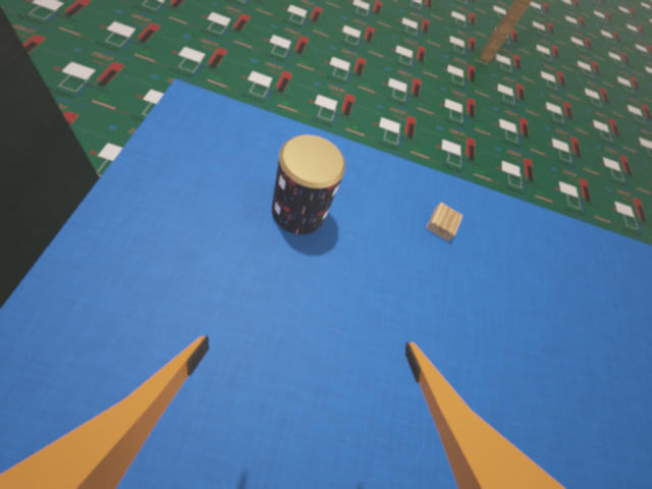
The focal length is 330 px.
Estimate the camera's range to the spot at 509,23.
Answer: 2.02 m
depth of the can near 306,183
Answer: 0.35 m
Tell me the distance from the viewpoint to the block near 444,221.
Answer: 0.48 m
Does the spot at 180,69 fall at a range of less than 2 m from the camera? (yes/no)
Answer: yes
Estimate how far from the lens the spot at 389,379 is.
Answer: 0.38 m
Relative to the camera, is the spot at 553,406 nearer than the spot at 209,17? (yes/no)
Answer: yes
Estimate how far from the lens the spot at 279,8 is.
Answer: 1.98 m
